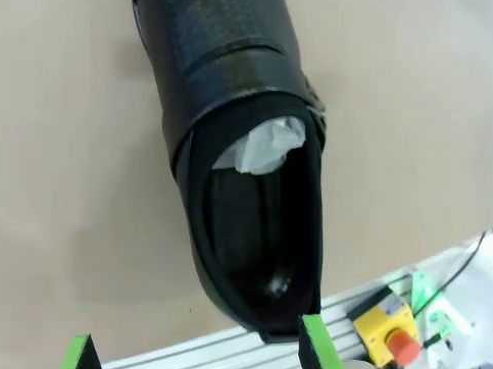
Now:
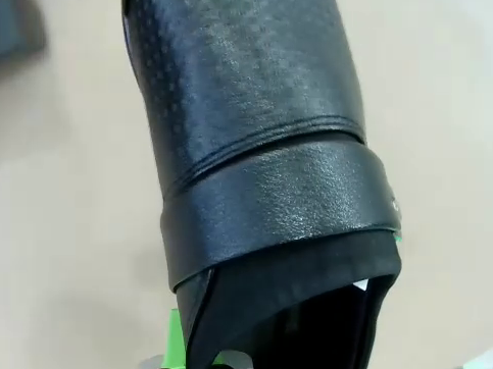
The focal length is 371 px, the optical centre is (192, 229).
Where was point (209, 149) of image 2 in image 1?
moved
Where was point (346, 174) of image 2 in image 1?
moved
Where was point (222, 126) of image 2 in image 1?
moved
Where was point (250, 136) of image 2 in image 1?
moved
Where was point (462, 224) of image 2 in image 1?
[404, 75]
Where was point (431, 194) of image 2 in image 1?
[357, 27]
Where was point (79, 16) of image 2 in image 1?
out of view
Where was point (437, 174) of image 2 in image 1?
[365, 5]
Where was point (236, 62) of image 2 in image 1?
moved
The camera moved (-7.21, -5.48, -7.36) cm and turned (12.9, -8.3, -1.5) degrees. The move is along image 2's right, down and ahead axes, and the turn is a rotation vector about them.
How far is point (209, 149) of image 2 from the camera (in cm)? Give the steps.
In image 1: it moved, so can't triangulate
Depth ≈ 9.2 cm
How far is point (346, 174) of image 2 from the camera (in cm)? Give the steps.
In image 1: it moved, so can't triangulate
Depth ≈ 8.4 cm
